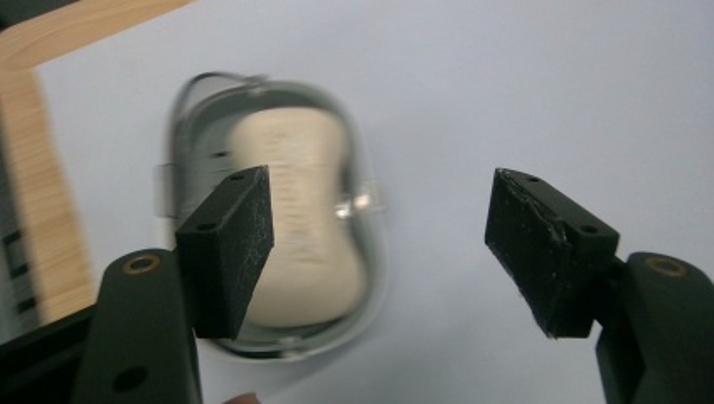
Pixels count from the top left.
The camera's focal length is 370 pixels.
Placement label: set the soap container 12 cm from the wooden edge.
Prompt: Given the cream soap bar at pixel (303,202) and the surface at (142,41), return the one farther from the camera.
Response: surface at (142,41)

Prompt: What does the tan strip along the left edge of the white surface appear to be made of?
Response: It appears to be made of wood or a wood-effect material.

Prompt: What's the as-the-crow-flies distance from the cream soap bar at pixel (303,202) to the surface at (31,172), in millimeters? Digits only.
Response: 168

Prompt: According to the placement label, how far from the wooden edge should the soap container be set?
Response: The label states that it should be set 12 cm from the wooden edge.

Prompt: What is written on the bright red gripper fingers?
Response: The gripper fingers are black, not red.

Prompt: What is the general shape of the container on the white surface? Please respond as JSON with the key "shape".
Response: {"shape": "oval"}

